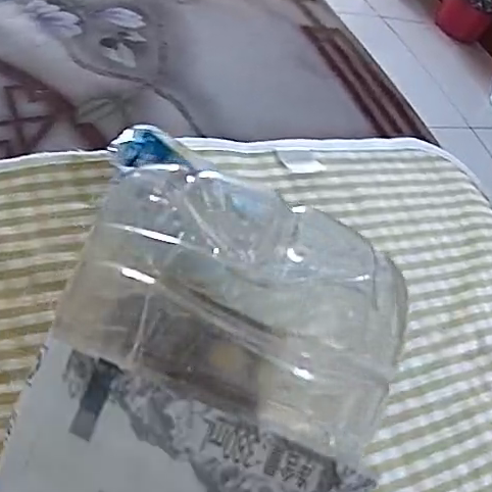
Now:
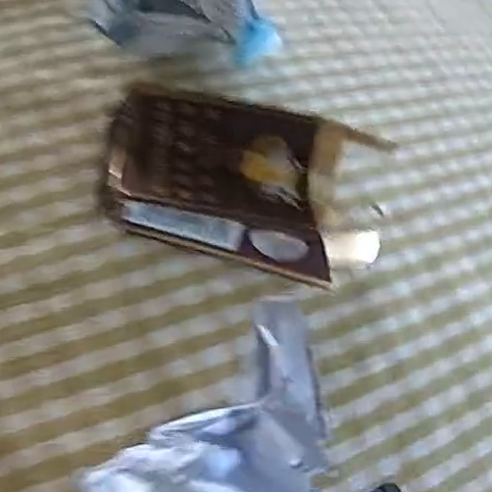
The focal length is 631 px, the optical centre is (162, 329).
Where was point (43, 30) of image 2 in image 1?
[68, 214]
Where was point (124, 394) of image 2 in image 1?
hidden
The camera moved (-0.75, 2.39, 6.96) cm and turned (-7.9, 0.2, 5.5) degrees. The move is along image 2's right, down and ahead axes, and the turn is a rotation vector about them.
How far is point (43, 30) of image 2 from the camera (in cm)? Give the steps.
Same point in image 1: (68, 214)
Lens distortion: too large to triangulate
Estimated depth: about 22.2 cm
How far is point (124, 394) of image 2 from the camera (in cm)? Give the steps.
Same point in image 1: hidden, so can't triangulate
Estimated depth: about 17.2 cm
